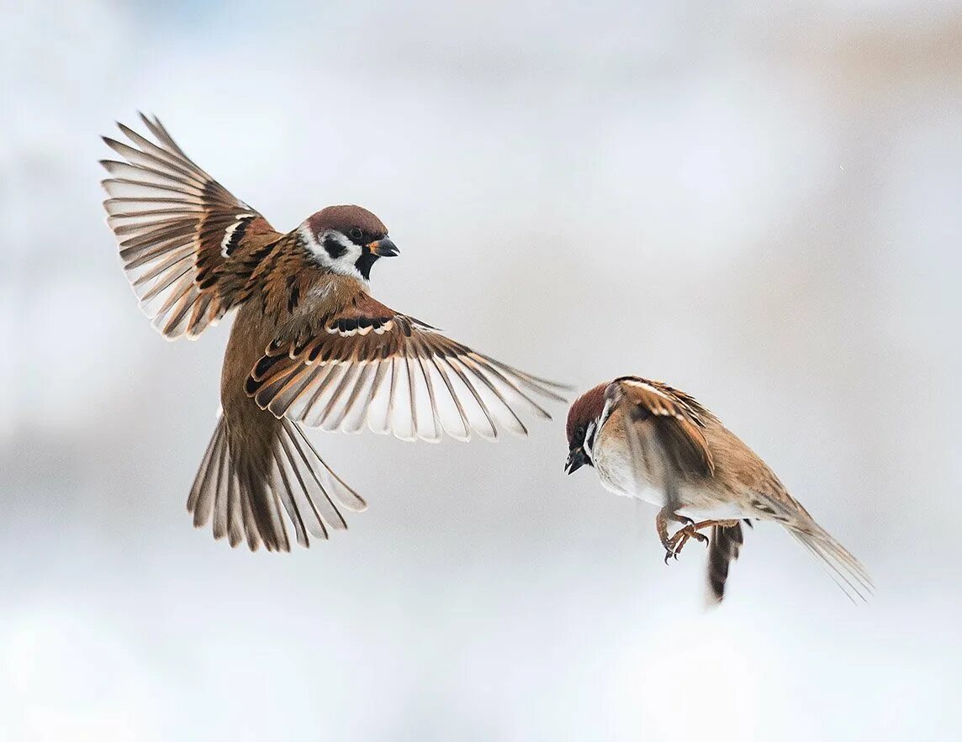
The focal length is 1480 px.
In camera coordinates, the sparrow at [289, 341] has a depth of 538mm.
